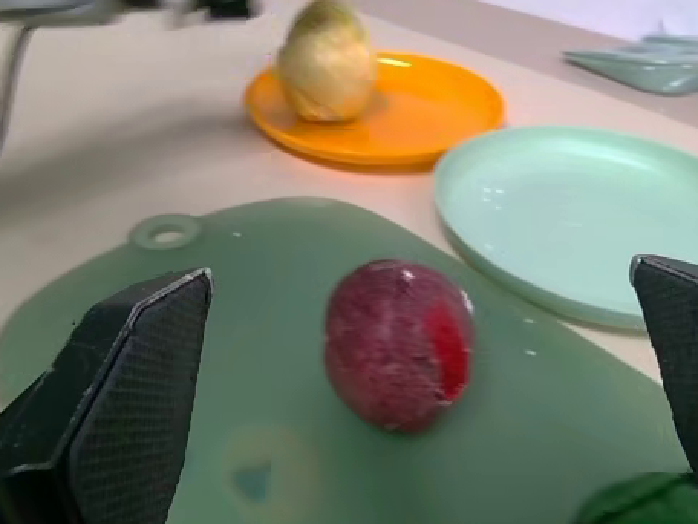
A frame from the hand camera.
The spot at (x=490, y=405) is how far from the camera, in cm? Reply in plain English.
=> The depth is 24.3 centimetres.
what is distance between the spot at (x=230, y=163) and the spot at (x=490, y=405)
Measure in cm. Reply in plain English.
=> I'd say 24.4 centimetres.
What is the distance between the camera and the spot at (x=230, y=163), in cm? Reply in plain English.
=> 40.4 centimetres from the camera.
